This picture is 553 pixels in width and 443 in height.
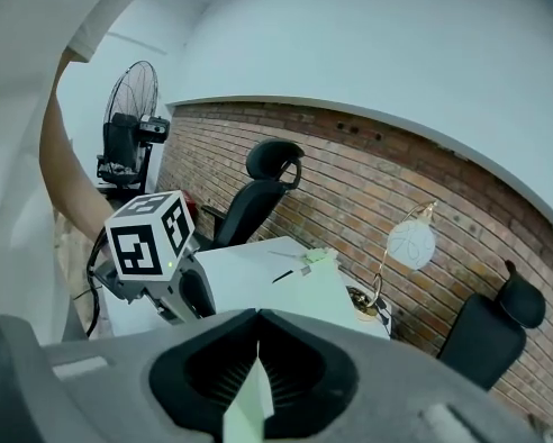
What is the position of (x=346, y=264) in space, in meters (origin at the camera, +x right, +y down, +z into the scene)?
(0.335, 0.203, 0.766)

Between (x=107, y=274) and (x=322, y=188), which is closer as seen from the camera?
(x=107, y=274)

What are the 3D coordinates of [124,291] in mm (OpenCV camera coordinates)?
(-171, 80, 140)

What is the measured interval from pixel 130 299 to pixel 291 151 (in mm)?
590

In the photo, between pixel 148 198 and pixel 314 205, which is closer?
pixel 148 198

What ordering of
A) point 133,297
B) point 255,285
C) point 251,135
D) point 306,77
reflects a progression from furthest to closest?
point 251,135, point 306,77, point 255,285, point 133,297

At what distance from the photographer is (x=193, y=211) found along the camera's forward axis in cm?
144.3

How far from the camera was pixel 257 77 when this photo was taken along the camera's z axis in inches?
33.68

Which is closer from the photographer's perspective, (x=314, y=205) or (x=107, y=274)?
(x=107, y=274)

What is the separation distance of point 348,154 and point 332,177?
133mm

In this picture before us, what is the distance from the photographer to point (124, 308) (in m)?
0.220

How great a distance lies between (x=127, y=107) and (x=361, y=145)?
106.10 inches

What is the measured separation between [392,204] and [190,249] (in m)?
0.765

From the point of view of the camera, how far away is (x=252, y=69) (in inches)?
34.51

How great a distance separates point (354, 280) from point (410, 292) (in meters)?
0.257

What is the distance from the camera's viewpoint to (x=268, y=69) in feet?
2.663

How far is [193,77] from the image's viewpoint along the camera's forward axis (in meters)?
1.318

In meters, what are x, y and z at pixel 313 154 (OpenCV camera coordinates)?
(0.193, -0.347, 0.847)

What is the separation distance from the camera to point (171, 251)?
147 millimetres

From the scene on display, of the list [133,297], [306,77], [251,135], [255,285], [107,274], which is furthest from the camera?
[251,135]

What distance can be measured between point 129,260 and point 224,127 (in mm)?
1398

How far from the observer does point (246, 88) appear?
0.913 meters

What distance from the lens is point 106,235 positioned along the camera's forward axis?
143 mm
